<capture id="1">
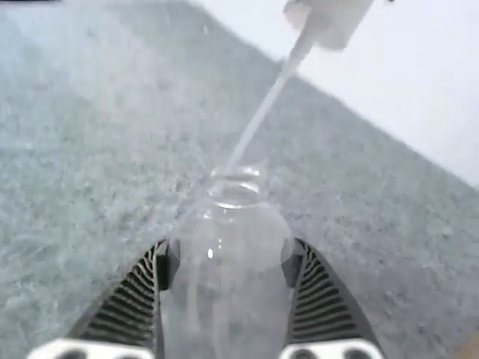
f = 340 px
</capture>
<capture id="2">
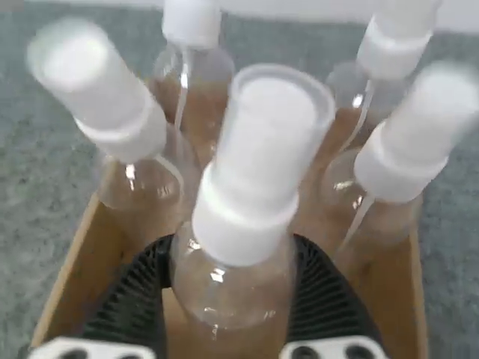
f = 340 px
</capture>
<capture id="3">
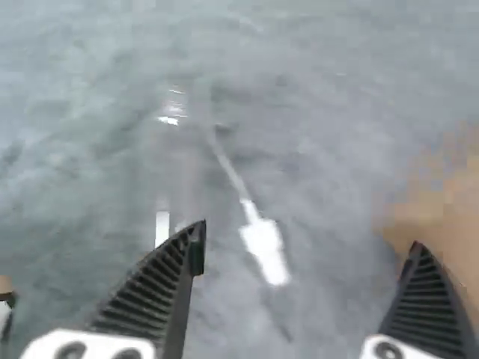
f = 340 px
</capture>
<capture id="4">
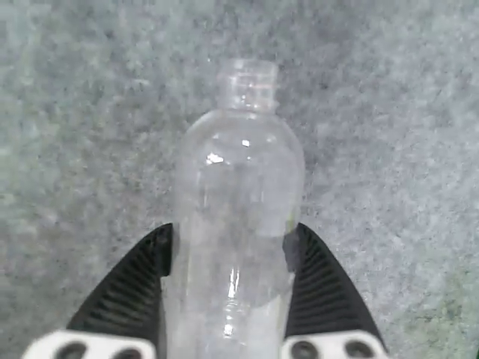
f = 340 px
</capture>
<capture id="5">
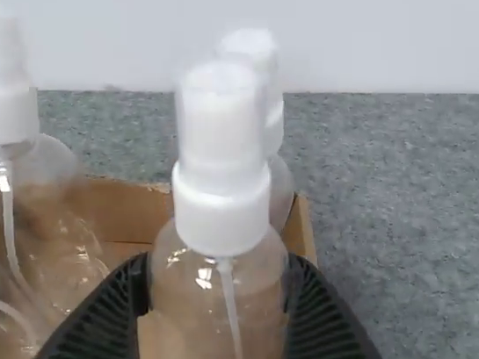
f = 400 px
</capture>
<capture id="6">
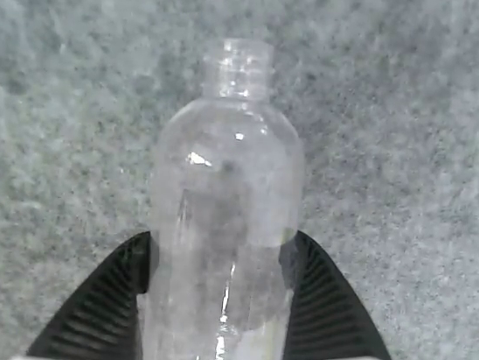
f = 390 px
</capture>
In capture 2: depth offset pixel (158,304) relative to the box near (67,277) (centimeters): -5.6
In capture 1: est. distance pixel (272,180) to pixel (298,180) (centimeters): 2.6
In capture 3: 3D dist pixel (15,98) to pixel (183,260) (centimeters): 20.7
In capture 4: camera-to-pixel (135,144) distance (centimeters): 15.0
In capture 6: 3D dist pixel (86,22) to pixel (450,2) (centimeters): 11.8
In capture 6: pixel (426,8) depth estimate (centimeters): 13.3
